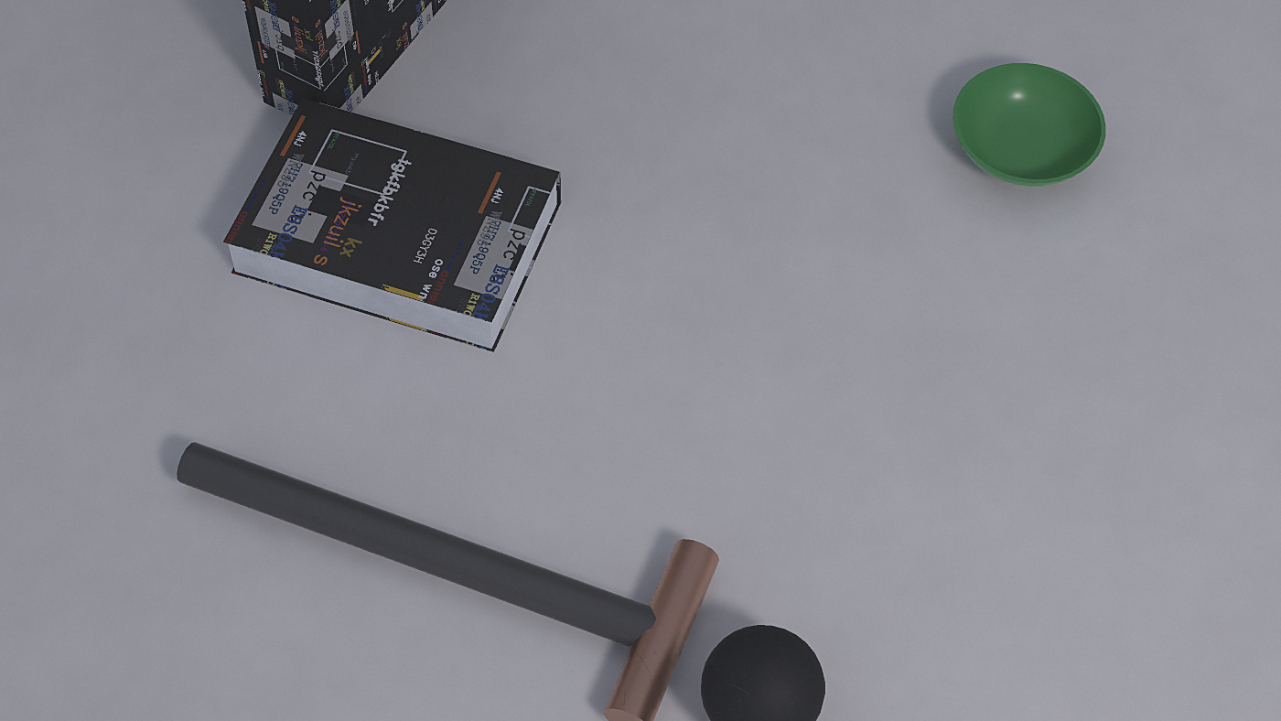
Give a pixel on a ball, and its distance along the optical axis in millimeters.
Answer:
(762, 677), 1086 millimeters

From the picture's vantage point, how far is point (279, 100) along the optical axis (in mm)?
1352

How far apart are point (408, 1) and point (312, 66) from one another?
98 mm

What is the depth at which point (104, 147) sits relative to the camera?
52.90 inches

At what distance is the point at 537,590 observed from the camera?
45.50 inches

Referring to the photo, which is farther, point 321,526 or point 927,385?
point 927,385

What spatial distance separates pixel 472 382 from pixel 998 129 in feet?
1.273

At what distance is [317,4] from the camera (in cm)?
125.3

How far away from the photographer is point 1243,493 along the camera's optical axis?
1.225 m

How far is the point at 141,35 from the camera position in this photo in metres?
1.395

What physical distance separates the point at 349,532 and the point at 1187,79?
25.18 inches

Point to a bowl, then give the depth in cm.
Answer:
(1028, 124), 136.4 cm

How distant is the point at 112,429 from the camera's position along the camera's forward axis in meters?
1.233

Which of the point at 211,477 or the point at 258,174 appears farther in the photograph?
the point at 258,174

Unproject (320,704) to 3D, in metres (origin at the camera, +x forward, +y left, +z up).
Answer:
(1.143, 0.175, -0.189)

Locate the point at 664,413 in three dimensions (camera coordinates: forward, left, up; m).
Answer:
(1.246, -0.015, -0.031)

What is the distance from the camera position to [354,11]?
1300 millimetres

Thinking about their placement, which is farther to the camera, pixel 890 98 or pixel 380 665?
pixel 890 98

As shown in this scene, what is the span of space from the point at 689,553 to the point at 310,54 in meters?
0.395
